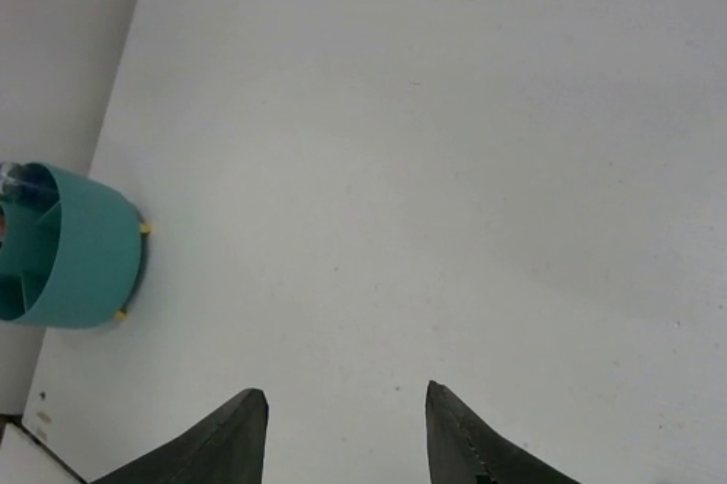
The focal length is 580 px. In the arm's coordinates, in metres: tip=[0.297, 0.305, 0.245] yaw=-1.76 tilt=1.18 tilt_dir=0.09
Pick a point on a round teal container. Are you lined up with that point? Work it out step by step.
Round teal container: pixel (62, 269)
Spot straight below the gripper: (575, 426)
Error right in the picture ≈ -0.379 m
Error up in the picture ≈ 0.137 m
Picture right, in the arm's axes = (cos(yaw), sin(yaw)) = (cos(-1.76), sin(-1.76)) = (-0.188, -0.982)
Picture up, in the arm's axes = (-sin(yaw), cos(yaw)) = (0.982, -0.188)
Move = error right × picture right + error up × picture up = -0.379 × (-0.188, -0.982) + 0.137 × (0.982, -0.188) = (0.206, 0.346) m
Goal = tip + move = (0.297, 0.305) + (0.206, 0.346) = (0.503, 0.651) m
Distance to move = √(0.206² + 0.346²) = 0.403 m
Lined up (within 0.02 m)? 0.403 ≥ 0.02, so no
